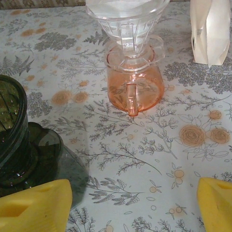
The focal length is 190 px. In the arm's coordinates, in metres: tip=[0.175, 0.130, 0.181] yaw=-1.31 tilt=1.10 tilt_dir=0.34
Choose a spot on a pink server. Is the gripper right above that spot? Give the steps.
Pink server: pixel (131, 82)
Going straight down, the gripper lands at: (154, 229)
Offset right in the picture ≈ -0.014 m
Offset up in the picture ≈ 0.181 m
Picture right, in the arm's axes = (cos(yaw), sin(yaw)) = (cos(-1.31), sin(-1.31)) = (0.258, -0.966)
Picture up, in the arm's axes = (-sin(yaw), cos(yaw)) = (0.966, 0.258)
Move = offset right * picture right + offset up * picture up = -0.014 * (0.258, -0.966) + 0.181 * (0.966, 0.258) = (0.171, 0.060) m
Target = tip + move = (0.175, 0.130) + (0.171, 0.060) = (0.346, 0.190) m
Length of the move = sqrt(0.171^2 + 0.060^2) = 0.181 m
Lined up (within 0.02 m)? 0.181 >= 0.02, so no
